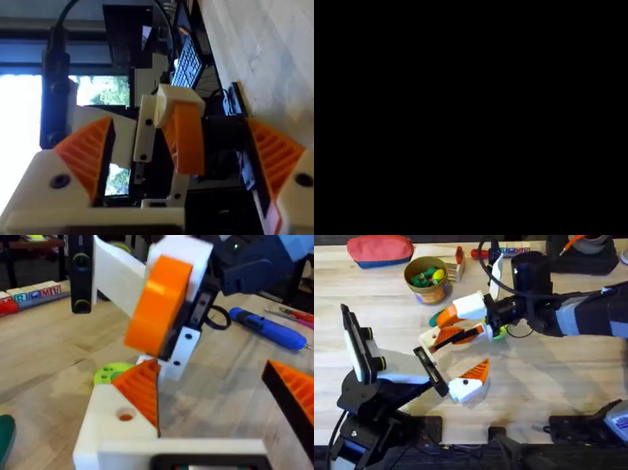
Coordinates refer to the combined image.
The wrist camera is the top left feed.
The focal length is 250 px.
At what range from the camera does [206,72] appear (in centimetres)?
73.0

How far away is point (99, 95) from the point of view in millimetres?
3890

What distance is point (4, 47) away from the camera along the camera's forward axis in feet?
13.011

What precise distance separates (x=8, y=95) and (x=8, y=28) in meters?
1.090

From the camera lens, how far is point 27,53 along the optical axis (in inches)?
155.38

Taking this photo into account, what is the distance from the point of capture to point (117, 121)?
29.5 cm

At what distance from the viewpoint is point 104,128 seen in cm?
17.2

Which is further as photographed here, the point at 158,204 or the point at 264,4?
the point at 264,4

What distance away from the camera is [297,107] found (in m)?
0.294

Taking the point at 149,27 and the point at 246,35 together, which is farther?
the point at 149,27

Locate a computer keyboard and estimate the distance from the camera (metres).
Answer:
(187, 61), 0.822 metres

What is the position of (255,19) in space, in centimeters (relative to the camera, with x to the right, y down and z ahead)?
(16.2, -16.3, 40.0)

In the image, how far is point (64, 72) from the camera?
316 millimetres

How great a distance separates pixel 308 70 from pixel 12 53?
443.9 centimetres

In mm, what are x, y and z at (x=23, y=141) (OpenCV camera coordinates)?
(-1701, 307, 3387)

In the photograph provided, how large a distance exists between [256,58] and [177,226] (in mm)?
366

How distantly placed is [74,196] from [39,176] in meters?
0.027

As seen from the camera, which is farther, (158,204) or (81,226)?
(158,204)
